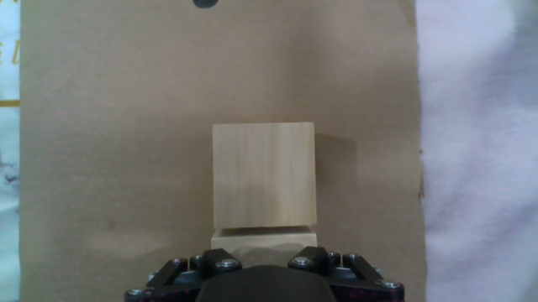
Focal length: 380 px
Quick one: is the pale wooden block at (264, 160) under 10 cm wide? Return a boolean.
true
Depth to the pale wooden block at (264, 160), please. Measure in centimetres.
21.9 cm
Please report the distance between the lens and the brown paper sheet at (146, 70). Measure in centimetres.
27.4 cm
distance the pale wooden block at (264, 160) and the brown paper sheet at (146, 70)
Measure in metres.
0.120 m
